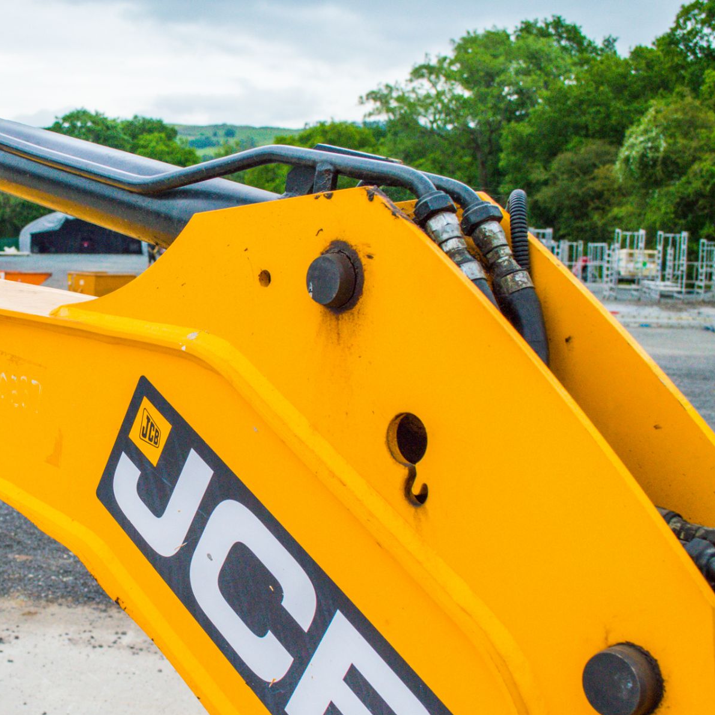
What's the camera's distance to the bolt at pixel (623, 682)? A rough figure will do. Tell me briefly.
112 centimetres or so.

